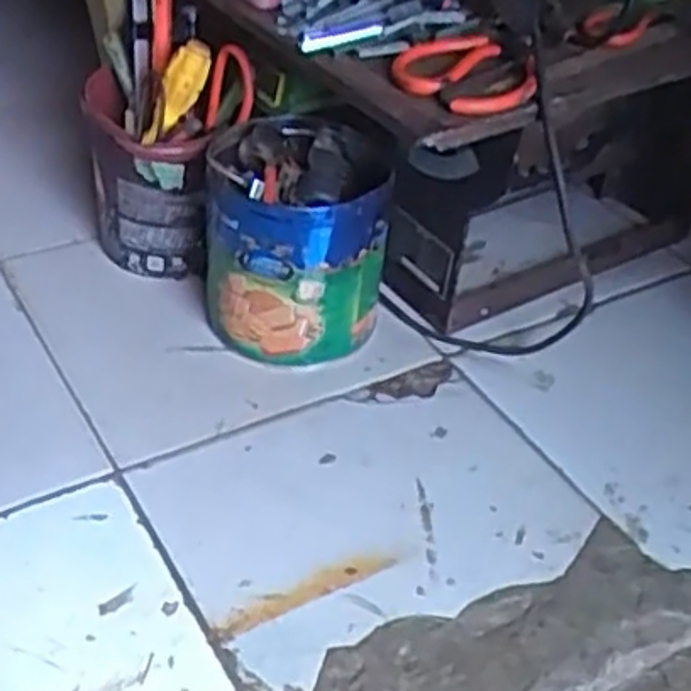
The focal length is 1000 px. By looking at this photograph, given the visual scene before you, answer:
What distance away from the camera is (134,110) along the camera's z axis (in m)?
0.884

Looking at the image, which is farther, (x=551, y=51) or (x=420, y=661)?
(x=551, y=51)

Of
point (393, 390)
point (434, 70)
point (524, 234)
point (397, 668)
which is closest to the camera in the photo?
point (397, 668)

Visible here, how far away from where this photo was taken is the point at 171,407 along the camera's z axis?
784 mm

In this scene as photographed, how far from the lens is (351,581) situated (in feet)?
2.212

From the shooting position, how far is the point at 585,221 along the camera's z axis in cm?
102.8

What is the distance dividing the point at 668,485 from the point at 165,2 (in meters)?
0.552

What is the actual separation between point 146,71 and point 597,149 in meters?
0.431

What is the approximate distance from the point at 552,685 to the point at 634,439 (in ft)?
0.786

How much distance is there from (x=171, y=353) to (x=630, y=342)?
0.402m

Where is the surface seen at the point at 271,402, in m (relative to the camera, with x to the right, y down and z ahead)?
(-0.059, 0.045, 0.800)

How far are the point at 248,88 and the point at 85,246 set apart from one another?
8.87 inches

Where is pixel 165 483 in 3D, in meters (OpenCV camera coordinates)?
(-0.131, 0.101, 0.723)

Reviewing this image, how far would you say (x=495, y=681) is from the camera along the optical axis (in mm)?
635

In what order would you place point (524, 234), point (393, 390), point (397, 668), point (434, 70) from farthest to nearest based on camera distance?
point (524, 234) > point (393, 390) > point (434, 70) > point (397, 668)

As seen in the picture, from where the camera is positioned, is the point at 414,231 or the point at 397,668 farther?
the point at 414,231

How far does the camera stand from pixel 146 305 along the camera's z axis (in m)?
0.880

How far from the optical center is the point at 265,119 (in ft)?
2.744

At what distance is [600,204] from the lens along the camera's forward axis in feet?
3.407

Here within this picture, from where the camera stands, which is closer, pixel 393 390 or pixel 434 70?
pixel 434 70

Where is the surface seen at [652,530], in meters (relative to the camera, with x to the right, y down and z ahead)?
(0.220, 0.134, 0.739)

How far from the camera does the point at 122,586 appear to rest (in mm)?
653

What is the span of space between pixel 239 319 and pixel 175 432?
0.371ft
